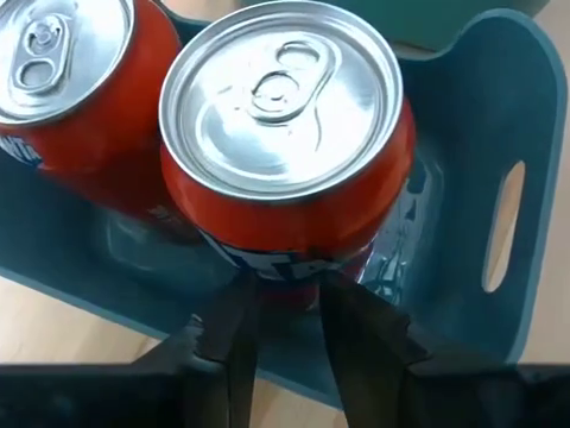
Tell me the distance from the camera to point (417, 216). Answer in millimetres. Answer: 197 mm, roughly.
Quick check: how far is point (287, 95) from point (463, 44) in millimetres? Answer: Around 99 mm.
distance camera point (287, 182)
Answer in millimetres. Answer: 78 mm, roughly.
Judge whether point (453, 315) lies more than 300 mm away from the camera. (yes/no) Answer: No
Roughly how far is point (25, 156) from point (287, 182) in the actual scene in millimetres? Answer: About 79 mm apart.
